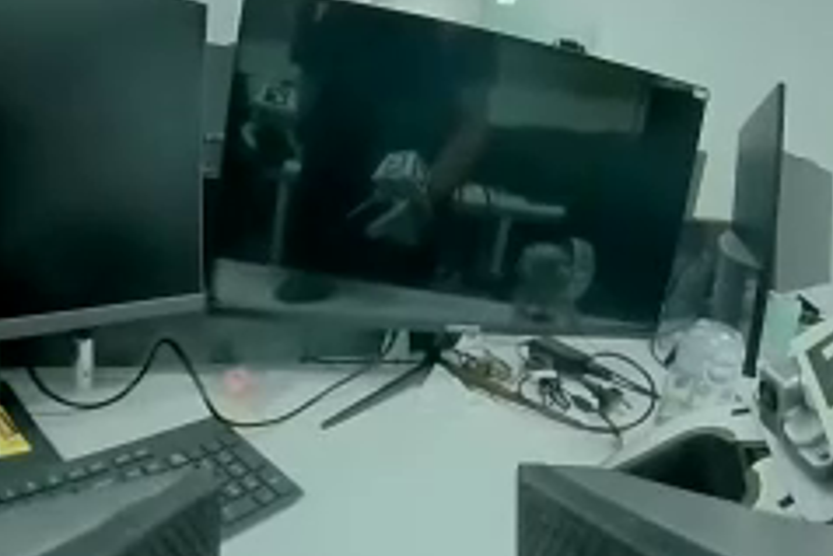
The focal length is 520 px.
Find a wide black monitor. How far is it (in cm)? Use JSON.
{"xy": [414, 169], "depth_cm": 59.3}
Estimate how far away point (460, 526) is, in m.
0.425
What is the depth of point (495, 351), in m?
0.816
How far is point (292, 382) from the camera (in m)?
0.650
